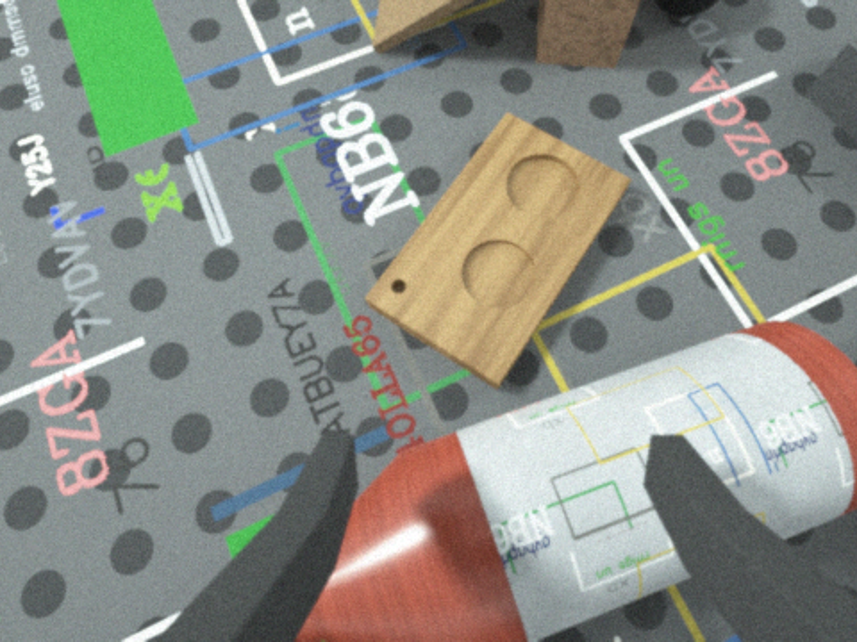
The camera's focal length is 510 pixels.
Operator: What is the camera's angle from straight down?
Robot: 18°.
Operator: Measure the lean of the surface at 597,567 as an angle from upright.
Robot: 61°.
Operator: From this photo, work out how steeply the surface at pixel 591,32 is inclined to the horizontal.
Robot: 90°.
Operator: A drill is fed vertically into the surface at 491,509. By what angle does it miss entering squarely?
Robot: 13°.
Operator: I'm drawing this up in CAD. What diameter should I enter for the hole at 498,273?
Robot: 0.03 metres.
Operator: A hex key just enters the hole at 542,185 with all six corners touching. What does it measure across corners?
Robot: 0.03 metres.
